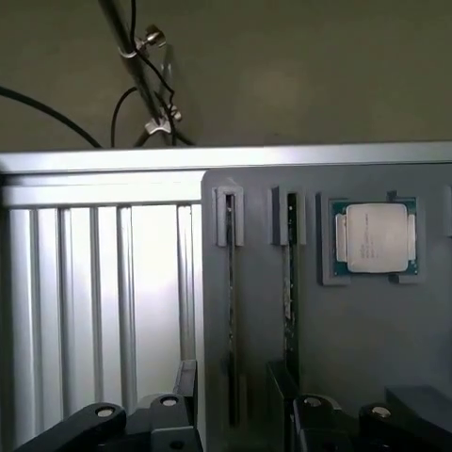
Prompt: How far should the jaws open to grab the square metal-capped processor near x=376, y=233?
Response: Probably around 0.050 m.

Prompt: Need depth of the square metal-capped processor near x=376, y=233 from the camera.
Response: The depth is 0.223 m.

